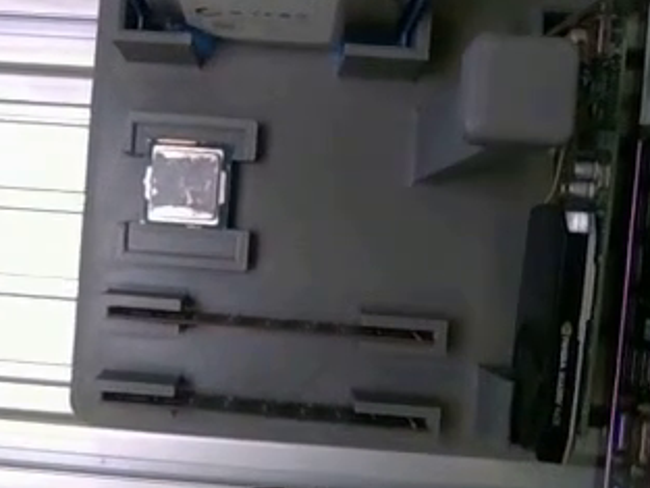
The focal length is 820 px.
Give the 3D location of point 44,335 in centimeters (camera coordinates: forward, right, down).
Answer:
(35.8, -12.6, 4.1)

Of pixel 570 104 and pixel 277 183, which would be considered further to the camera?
pixel 277 183

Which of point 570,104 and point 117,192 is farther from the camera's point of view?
point 117,192

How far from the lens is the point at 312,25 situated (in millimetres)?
326

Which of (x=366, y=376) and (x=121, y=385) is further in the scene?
(x=366, y=376)

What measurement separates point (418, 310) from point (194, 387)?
0.337ft

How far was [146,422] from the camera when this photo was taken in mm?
354

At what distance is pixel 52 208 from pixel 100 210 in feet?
0.08

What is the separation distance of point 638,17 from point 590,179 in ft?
0.37

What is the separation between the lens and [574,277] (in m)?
0.29

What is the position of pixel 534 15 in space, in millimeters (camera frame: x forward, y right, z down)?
(332, 81, -89)

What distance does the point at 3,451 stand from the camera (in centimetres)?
35.6

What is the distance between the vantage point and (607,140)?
0.29 metres

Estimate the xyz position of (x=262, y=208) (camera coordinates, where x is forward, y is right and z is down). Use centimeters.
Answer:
(35.7, -2.8, -1.5)

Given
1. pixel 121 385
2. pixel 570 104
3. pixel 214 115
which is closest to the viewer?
pixel 570 104

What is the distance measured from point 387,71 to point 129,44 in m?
0.11

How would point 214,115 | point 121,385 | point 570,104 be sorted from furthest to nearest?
point 214,115, point 121,385, point 570,104

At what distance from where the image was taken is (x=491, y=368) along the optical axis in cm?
35.5

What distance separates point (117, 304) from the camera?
1.085 ft

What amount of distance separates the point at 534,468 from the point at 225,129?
201 mm

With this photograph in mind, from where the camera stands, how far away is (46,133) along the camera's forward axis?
1.178ft

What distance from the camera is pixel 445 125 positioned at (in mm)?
309

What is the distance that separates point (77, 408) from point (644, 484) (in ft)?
0.77
